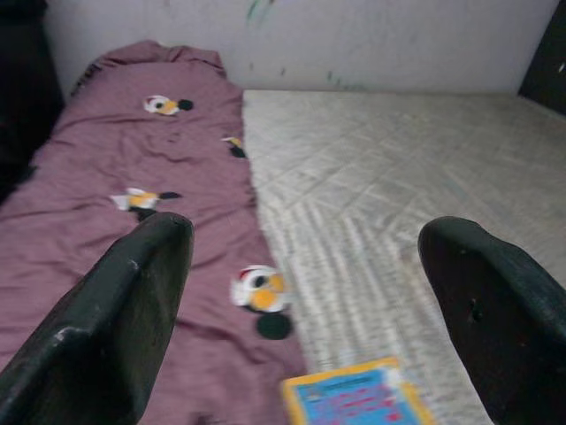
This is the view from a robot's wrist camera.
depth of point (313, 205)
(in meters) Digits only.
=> 0.738
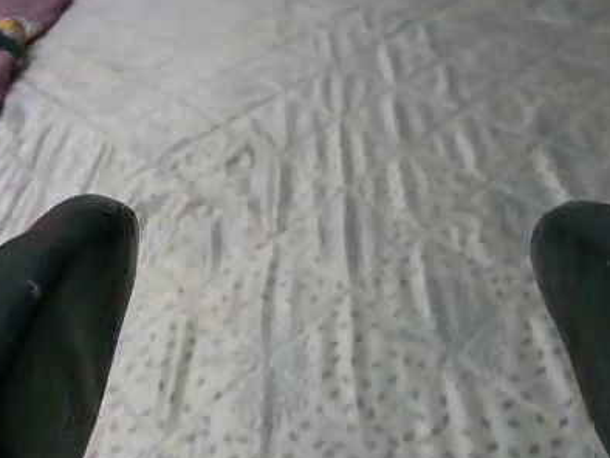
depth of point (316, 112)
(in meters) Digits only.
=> 0.731
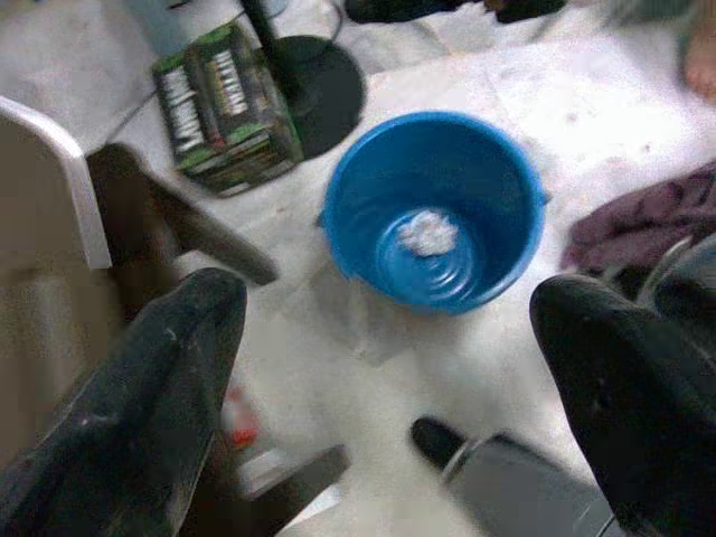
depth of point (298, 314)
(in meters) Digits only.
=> 0.791
